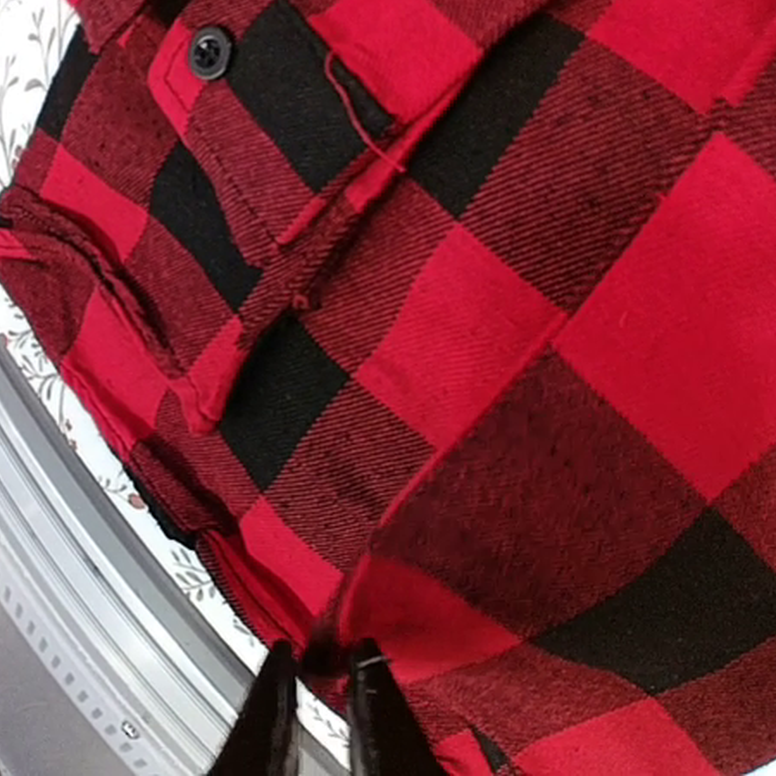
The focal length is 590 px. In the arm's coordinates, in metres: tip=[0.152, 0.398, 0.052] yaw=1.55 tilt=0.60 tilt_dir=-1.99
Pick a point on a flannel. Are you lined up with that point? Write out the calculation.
Flannel: at (452, 311)
Spot straight below the gripper: (394, 581)
Gap right in the image ≈ 0.009 m
Gap up in the image ≈ 0.056 m
Image right, in the arm's axes = (cos(yaw), sin(yaw)) = (cos(1.55), sin(1.55)) = (0.021, 1.000)
Image up, in the arm's axes = (-sin(yaw), cos(yaw)) = (-1.000, 0.021)
Move = gap right * image right + gap up * image up = 0.009 * (0.021, 1.000) + 0.056 * (-1.000, 0.021) = (-0.056, 0.010) m
Target = tip + move = (0.152, 0.398) + (-0.056, 0.010) = (0.096, 0.408) m
Distance to move = sqrt((-0.056)^2 + 0.010^2) = 0.057 m
Lined up (within 0.02 m)? 0.057 >= 0.02, so no
